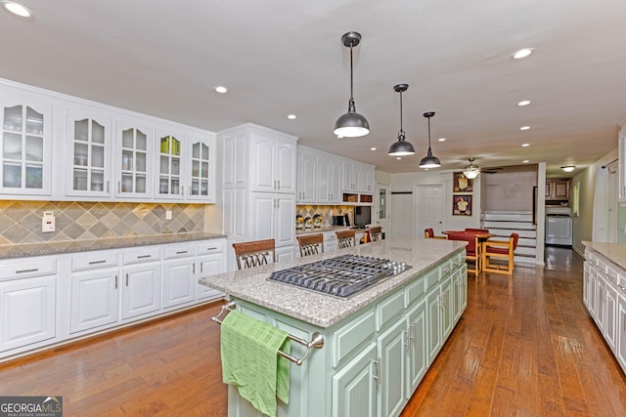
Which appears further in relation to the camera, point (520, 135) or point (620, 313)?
point (520, 135)

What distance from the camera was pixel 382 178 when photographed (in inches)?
329

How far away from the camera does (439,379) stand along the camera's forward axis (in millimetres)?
2193

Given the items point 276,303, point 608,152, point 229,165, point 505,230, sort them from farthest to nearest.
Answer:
point 505,230, point 608,152, point 229,165, point 276,303

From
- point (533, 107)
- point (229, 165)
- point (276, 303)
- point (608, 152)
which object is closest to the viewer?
point (276, 303)

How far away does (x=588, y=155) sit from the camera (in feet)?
17.9

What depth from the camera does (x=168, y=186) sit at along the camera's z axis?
3.65 m

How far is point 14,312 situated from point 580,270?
29.2 feet

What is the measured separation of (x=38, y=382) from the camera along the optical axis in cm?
210

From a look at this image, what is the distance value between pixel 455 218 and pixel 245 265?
709cm

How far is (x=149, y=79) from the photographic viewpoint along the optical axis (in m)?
2.41

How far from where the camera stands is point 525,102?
2.81m

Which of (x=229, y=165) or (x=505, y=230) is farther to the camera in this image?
(x=505, y=230)

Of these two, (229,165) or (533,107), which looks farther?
(229,165)

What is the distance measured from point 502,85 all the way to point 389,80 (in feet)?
3.32

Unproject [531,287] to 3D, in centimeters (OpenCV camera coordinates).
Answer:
(366, 133, 467)

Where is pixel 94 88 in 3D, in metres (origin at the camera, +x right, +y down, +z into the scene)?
(-2.04, -1.12, 2.60)

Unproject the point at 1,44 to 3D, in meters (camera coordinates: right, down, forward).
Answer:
(-2.11, -1.12, 1.89)

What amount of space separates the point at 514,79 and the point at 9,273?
4.51 metres

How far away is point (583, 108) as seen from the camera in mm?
2992

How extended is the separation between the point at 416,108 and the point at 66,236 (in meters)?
4.05

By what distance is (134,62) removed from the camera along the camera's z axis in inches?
83.1

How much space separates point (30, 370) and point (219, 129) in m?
3.11
